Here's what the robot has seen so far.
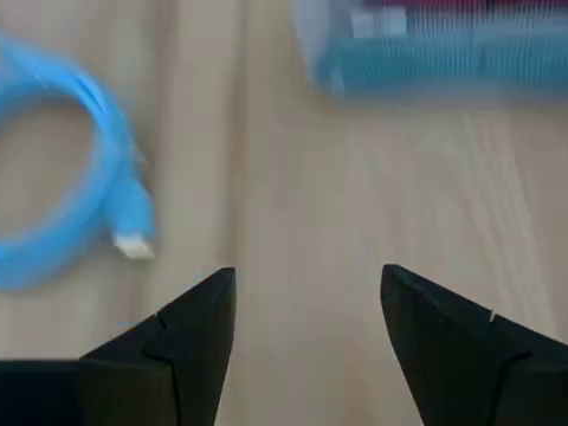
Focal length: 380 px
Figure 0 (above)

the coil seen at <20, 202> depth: 0.22 m
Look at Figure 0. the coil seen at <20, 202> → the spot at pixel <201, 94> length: 0.13 m
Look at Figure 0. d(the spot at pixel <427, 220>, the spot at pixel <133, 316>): 0.16 m
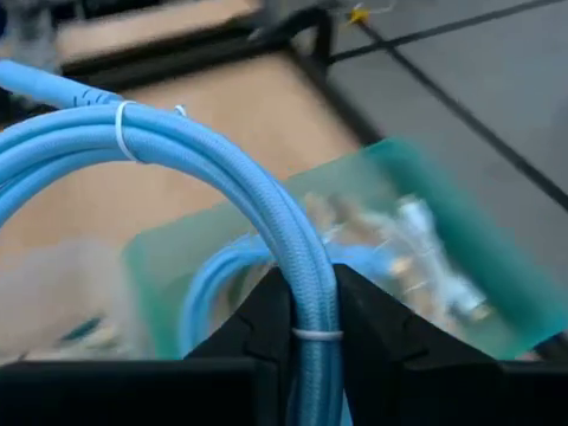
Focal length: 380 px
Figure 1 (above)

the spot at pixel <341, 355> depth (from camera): 0.09 m
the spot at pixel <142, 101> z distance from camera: 0.45 m
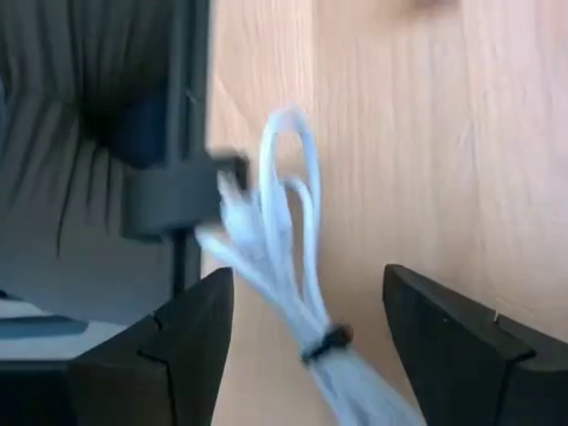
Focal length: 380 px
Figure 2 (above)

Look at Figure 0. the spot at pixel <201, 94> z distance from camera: 0.23 m
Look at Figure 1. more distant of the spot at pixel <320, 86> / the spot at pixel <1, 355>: the spot at pixel <320, 86>
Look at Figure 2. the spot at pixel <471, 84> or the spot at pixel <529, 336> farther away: the spot at pixel <471, 84>
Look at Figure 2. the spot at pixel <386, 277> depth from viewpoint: 0.10 m
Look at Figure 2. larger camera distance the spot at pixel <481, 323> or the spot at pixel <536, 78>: the spot at pixel <536, 78>
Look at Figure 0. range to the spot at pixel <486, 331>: 0.07 m
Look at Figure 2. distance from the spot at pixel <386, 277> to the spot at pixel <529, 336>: 0.04 m
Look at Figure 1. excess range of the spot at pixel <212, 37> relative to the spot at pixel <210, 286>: 0.23 m
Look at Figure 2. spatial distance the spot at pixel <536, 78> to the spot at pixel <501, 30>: 0.02 m
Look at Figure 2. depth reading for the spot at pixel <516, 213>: 0.11 m
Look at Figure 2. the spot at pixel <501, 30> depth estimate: 0.12 m
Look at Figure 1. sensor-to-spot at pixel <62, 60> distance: 0.45 m
